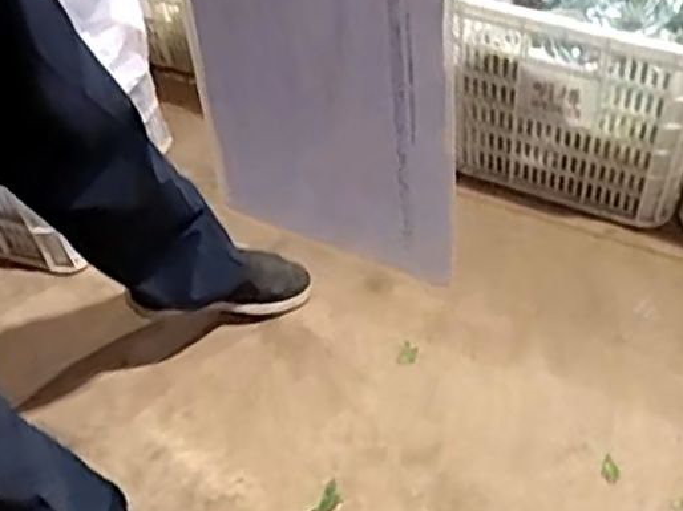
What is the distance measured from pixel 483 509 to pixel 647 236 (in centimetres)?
51.6

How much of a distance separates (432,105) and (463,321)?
2.517 ft

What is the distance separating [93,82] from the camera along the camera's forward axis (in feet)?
2.67

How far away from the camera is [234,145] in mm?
672

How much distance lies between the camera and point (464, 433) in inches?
45.24

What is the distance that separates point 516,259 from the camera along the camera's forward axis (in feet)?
4.39

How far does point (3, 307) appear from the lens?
133.2 centimetres

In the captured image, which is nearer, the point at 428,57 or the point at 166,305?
the point at 428,57

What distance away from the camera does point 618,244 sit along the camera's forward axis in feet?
4.38

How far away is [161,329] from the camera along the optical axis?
4.322ft

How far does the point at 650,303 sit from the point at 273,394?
55.7cm

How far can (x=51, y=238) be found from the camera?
132.0 centimetres

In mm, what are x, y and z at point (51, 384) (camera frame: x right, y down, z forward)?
(-394, 176, 1239)

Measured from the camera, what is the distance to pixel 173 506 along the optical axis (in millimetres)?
1126

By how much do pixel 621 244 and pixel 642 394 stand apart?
0.26m

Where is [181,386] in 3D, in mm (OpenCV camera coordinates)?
(-218, 181, 1235)

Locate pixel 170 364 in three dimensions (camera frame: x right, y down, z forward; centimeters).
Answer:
(-23.9, 15.4, 126.9)

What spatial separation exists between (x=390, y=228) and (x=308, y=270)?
28.52 inches

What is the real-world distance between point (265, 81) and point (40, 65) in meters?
0.22
